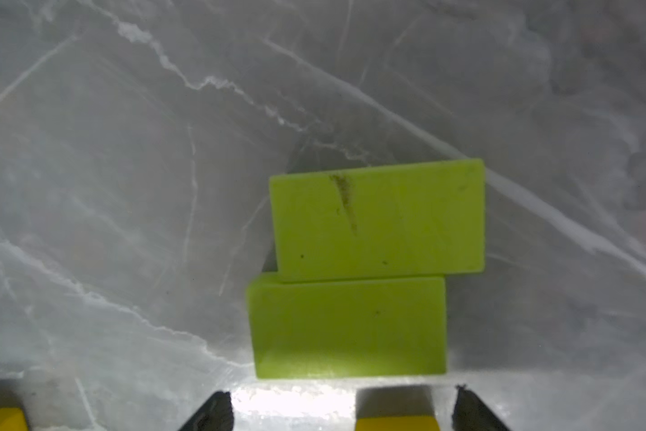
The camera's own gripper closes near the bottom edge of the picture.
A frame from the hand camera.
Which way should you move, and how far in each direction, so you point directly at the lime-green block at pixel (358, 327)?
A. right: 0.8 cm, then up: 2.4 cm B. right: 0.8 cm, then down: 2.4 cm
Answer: A
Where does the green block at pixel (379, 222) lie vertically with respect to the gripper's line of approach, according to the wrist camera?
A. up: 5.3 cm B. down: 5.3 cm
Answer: A
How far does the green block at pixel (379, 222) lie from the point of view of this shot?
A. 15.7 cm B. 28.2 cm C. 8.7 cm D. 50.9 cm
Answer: C
